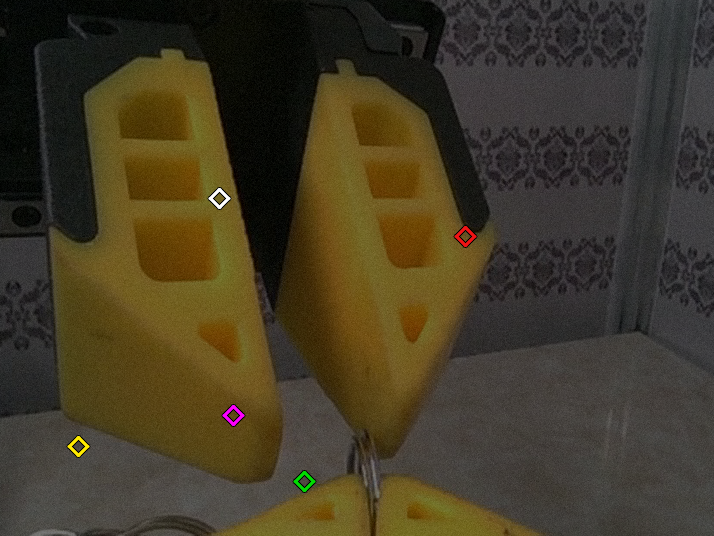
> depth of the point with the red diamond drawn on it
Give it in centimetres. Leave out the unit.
11.1
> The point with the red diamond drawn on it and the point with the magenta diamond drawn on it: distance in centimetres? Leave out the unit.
4.8
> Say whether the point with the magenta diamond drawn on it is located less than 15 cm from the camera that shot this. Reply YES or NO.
YES
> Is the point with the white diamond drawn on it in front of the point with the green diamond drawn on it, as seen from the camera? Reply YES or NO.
YES
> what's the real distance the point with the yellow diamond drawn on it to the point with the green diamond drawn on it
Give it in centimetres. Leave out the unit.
19.2
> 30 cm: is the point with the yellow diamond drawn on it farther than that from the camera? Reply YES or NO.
YES
